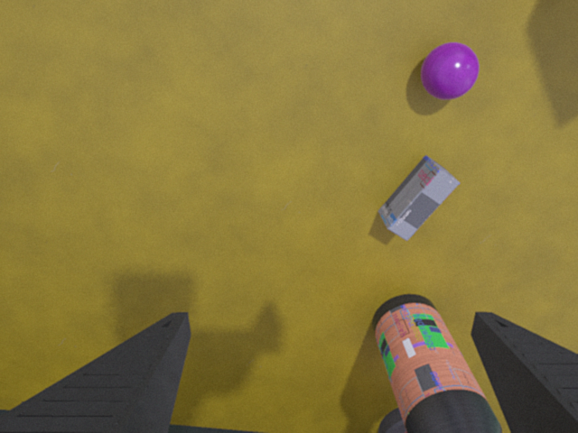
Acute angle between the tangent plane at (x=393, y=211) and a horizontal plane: 90 degrees
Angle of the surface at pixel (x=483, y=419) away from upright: 28 degrees
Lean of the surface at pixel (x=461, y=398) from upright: 0 degrees
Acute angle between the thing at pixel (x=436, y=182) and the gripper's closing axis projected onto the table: 55 degrees
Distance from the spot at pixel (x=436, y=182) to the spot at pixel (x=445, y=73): 84 mm
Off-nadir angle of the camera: 28 degrees
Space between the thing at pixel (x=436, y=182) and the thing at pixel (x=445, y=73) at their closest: 51 mm
